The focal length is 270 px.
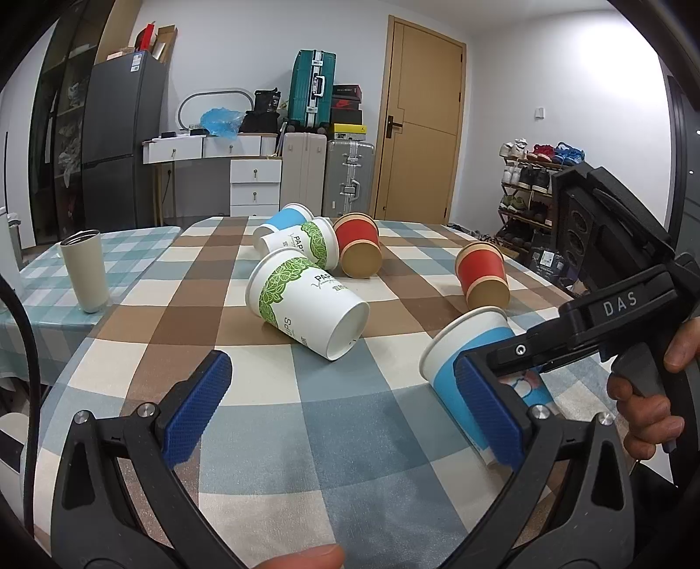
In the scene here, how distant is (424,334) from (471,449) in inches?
5.72

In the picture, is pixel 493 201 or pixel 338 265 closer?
pixel 338 265

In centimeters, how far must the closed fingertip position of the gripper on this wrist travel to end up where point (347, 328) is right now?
9.2

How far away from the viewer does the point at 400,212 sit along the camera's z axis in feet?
10.563

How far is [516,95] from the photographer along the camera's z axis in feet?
7.177

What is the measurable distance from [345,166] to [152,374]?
2.021 m

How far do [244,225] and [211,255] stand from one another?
0.198 metres

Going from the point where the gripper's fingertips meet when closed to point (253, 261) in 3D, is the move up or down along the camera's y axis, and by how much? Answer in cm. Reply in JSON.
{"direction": "up", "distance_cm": 6.1}

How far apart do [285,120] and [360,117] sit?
0.680 m

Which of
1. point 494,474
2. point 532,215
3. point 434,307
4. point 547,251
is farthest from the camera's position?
point 532,215

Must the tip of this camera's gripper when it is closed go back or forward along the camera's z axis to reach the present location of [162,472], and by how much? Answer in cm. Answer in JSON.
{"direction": "back", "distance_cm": 9.1}

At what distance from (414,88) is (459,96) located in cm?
77.3

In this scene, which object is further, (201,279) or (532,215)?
(532,215)

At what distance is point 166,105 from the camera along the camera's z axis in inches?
64.86

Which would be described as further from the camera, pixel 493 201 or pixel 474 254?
pixel 493 201

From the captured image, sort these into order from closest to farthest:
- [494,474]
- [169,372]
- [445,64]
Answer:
[494,474] → [169,372] → [445,64]

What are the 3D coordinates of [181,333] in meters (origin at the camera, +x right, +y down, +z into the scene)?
(-0.166, 0.056, 0.234)

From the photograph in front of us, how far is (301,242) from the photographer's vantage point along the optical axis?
13.74 inches

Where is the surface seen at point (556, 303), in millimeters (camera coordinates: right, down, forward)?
(389, 46, 382)

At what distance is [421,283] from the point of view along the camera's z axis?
1.321 feet

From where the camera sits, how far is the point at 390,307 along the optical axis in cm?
32.8

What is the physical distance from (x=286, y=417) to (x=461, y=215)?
12.450 feet

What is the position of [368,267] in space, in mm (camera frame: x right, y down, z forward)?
(33, -15, 382)

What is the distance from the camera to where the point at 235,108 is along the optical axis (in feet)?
6.094

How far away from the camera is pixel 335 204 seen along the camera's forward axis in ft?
6.693

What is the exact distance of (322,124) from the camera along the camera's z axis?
6.074 feet

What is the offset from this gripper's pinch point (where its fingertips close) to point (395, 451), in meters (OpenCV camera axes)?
(0.034, 0.083, 0.022)
